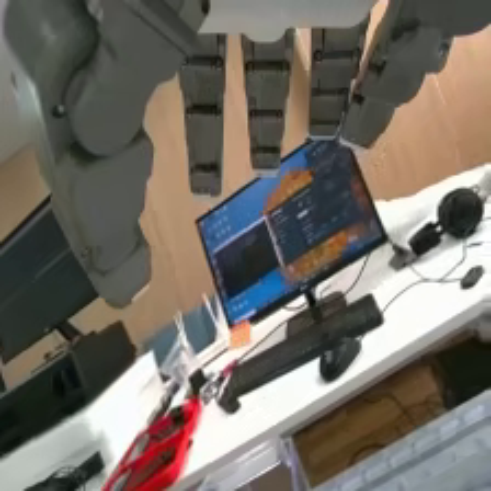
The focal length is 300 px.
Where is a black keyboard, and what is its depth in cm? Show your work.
Location: (356, 318)
Edges: (219, 398), (375, 305)
Apparent size = √((375 − 219)² + (398 − 305)²) = 182 px
Real size ≈ 42.4 cm
Depth = focal length × real size / apparent size = 300 × 42.4 / 182 = 69.9 cm
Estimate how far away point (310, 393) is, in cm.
59.4
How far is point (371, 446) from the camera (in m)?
1.500
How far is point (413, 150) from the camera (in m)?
2.325
